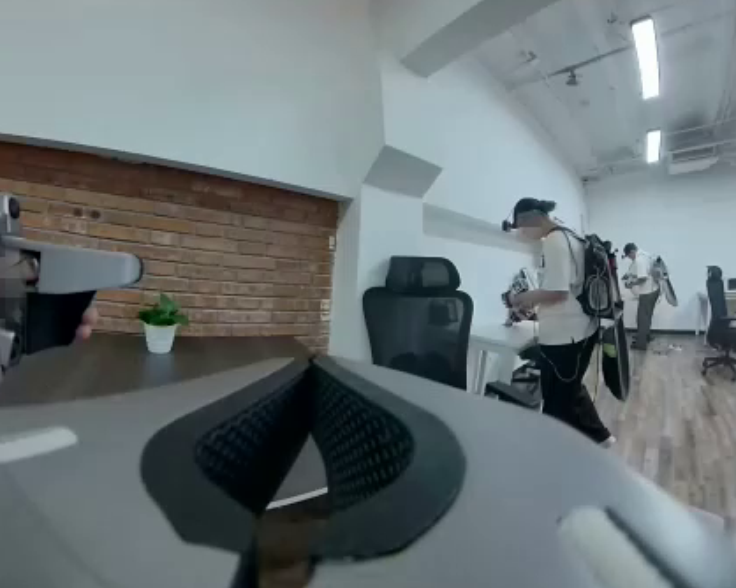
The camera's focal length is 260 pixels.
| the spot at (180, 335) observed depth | 35.2 in |
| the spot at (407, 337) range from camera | 46.9 in |
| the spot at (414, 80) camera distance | 42.1 in |
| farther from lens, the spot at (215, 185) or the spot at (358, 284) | the spot at (358, 284) |
